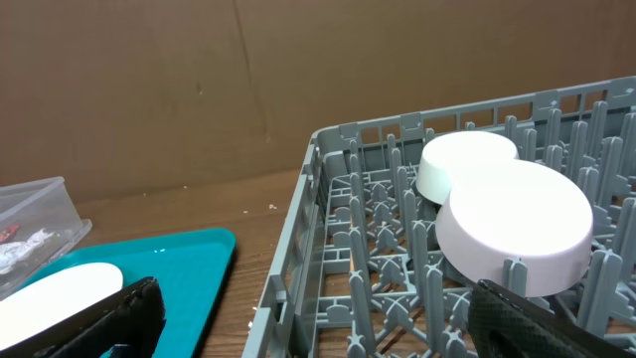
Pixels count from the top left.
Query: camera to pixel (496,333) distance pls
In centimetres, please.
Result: 8.2 centimetres
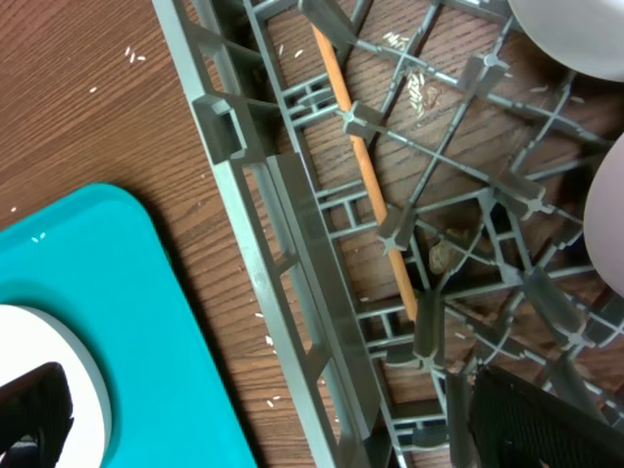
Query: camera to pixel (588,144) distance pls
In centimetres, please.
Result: 22.4 centimetres
